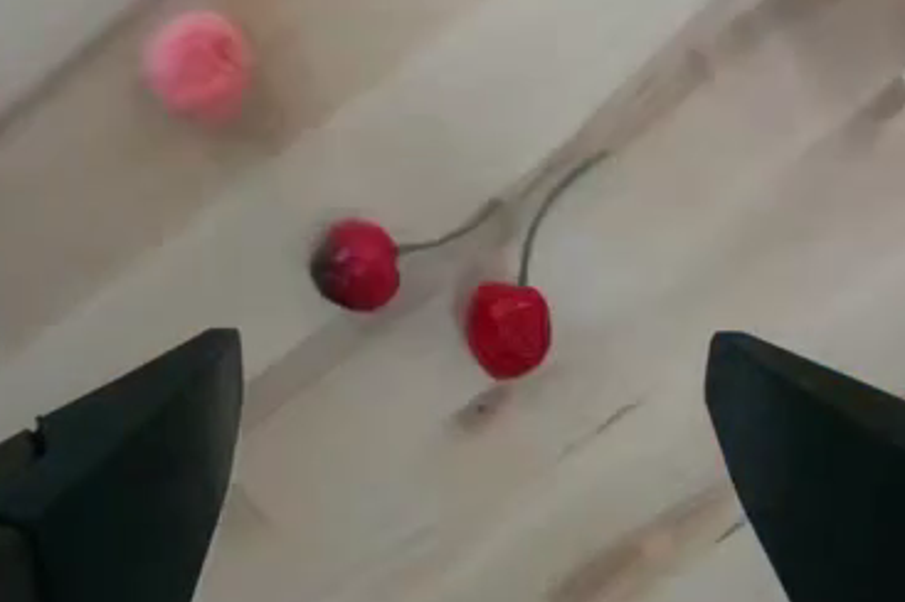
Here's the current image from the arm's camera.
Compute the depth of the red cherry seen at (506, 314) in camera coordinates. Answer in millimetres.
Close to 217 mm.
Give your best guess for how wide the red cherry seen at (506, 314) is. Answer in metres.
0.023 m
